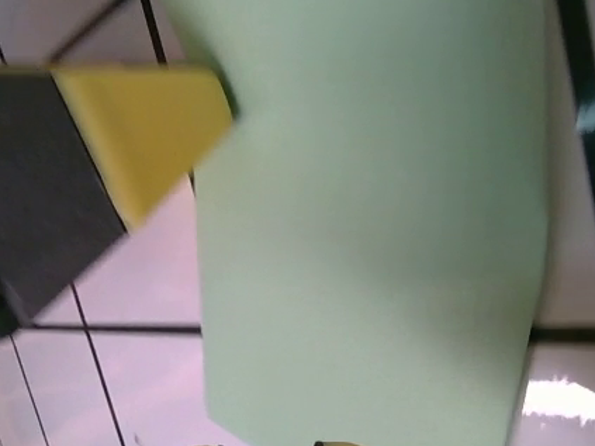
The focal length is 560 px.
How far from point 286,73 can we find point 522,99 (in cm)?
5.2

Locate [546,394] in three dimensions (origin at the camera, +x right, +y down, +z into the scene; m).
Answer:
(0.046, 0.032, 0.104)

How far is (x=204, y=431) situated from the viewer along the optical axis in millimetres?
186

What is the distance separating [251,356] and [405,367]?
0.170 feet

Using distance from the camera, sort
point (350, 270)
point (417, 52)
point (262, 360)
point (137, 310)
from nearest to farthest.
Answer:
point (417, 52) < point (350, 270) < point (262, 360) < point (137, 310)

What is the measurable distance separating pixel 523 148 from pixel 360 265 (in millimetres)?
43

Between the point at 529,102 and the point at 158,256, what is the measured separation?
0.122 metres

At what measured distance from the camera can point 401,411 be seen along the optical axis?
0.127 m

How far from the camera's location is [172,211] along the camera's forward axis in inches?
6.60

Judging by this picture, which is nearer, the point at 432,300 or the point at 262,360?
the point at 432,300

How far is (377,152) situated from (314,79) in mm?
22

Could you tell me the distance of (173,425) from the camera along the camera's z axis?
0.199 m

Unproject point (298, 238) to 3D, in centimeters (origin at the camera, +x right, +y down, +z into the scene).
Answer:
(0.0, 0.4, 13.6)

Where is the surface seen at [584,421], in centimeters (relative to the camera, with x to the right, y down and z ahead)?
(5.2, 3.6, 10.0)

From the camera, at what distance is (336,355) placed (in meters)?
0.136

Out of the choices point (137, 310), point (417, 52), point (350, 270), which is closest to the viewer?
point (417, 52)

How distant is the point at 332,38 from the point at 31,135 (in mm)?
64

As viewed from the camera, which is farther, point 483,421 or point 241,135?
point 241,135

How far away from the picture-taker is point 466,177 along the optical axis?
0.345 ft

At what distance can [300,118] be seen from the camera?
0.419 feet

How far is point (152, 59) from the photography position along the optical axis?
0.157m

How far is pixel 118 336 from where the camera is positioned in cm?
21.0

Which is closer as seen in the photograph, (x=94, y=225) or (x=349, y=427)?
(x=94, y=225)
